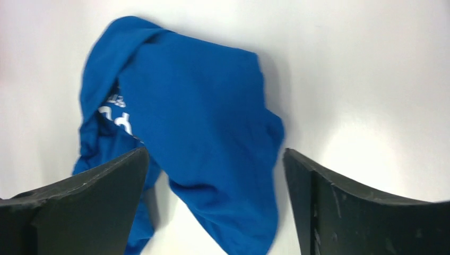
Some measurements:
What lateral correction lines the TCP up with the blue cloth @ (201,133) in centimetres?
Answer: Roughly 1.4 cm to the left for the blue cloth.
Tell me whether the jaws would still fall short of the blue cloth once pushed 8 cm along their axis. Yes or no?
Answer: No
